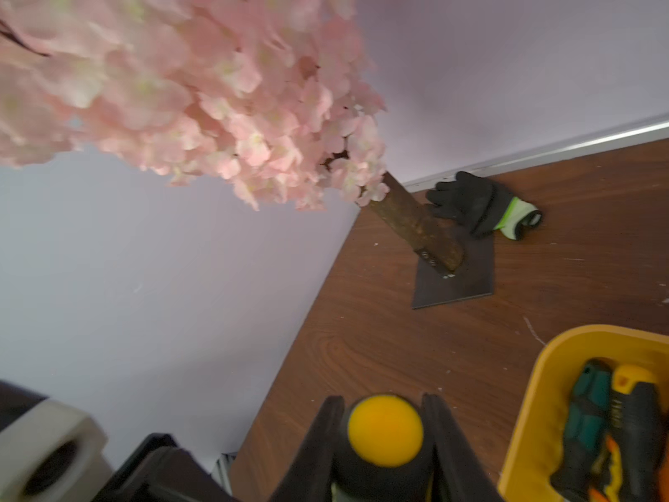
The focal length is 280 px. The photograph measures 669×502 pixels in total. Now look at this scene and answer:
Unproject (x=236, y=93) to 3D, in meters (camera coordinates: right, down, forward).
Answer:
(-0.063, -0.097, 0.195)

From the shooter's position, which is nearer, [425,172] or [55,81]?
[55,81]

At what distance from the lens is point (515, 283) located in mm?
347

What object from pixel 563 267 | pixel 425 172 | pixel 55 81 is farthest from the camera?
pixel 425 172

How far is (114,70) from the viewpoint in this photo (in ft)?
0.527

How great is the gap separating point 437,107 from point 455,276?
269 millimetres

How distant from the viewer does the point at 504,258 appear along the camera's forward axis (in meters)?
0.377

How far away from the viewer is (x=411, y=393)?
39.5cm

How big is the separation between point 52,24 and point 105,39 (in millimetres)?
17

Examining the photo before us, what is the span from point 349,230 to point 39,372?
0.670 m

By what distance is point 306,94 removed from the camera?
0.222 meters

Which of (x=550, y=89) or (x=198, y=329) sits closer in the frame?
(x=550, y=89)

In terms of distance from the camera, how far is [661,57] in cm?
25.7

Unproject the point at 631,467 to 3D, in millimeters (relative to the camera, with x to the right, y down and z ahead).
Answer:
(206, 141, 168)

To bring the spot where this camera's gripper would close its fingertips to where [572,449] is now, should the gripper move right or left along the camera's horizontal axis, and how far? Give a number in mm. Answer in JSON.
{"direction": "right", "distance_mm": 179}

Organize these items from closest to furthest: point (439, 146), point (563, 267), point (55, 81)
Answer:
1. point (55, 81)
2. point (563, 267)
3. point (439, 146)

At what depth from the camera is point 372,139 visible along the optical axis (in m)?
0.267

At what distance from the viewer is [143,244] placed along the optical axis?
0.594 m

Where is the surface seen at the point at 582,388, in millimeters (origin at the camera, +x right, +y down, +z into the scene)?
(211, 110, 213)

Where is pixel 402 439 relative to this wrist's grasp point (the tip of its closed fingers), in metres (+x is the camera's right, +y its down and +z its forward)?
(0.002, -0.012, -0.033)

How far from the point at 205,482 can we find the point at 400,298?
39.8 cm

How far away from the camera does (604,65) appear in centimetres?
29.1

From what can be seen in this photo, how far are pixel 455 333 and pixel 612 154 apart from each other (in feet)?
0.983

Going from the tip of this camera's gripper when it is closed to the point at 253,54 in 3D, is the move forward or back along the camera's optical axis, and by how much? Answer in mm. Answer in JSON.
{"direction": "forward", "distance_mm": 88}

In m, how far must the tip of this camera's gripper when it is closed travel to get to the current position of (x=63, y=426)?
0.127

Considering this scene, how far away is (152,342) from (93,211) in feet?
0.822

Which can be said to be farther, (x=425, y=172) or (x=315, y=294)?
(x=315, y=294)
